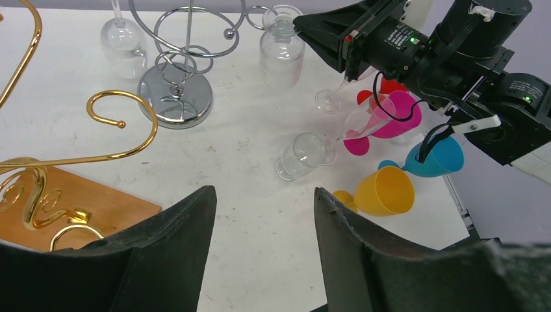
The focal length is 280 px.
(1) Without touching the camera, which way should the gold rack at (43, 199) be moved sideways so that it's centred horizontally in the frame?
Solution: Right.
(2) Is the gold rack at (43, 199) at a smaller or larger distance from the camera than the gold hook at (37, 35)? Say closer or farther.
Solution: Farther.
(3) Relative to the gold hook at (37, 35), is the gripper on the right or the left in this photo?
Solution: Right.
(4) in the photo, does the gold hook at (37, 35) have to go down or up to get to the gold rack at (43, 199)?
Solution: Down.
